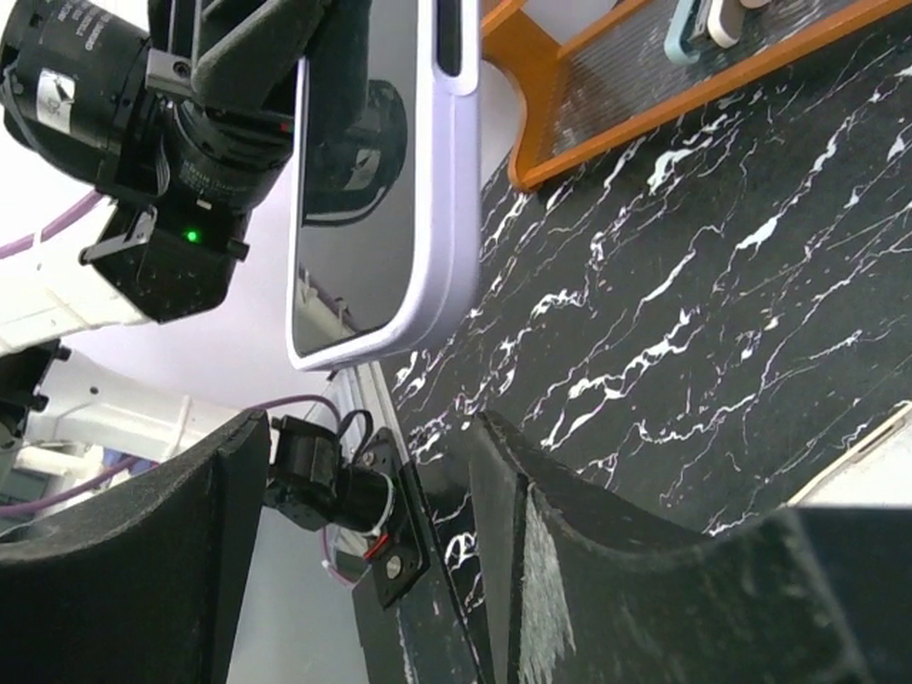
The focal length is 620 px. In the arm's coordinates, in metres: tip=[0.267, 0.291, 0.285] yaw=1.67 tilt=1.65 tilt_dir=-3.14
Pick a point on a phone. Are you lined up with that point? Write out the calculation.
Phone: at (386, 127)
Spot straight below the gripper: (884, 660)
Offset right in the image ≈ 0.055 m (measured in the arm's xy plane; from this camera angle, the point appears left of the landing spot)
Offset up in the image ≈ 0.019 m
Image right, in the arm's axes = (cos(yaw), sin(yaw)) = (cos(1.67), sin(1.67)) = (-0.099, 0.995)
Image up, in the arm's axes = (-sin(yaw), cos(yaw)) = (-0.995, -0.099)
Move = offset right × image right + offset up × image up = 0.055 × (-0.099, 0.995) + 0.019 × (-0.995, -0.099) = (-0.024, 0.053) m
Target = tip + move = (0.267, 0.291) + (-0.024, 0.053) = (0.243, 0.344) m
Length of the move = √((-0.024)² + 0.053²) = 0.058 m
Lined up (within 0.02 m)? 0.058 ≥ 0.02, so no
